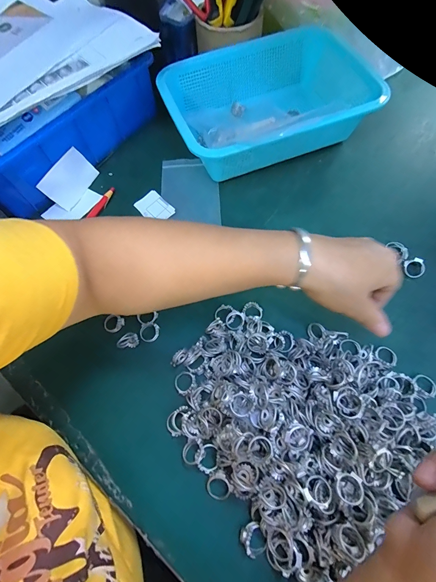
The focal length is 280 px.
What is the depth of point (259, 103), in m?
0.359
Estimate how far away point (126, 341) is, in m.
0.296
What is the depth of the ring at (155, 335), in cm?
31.0
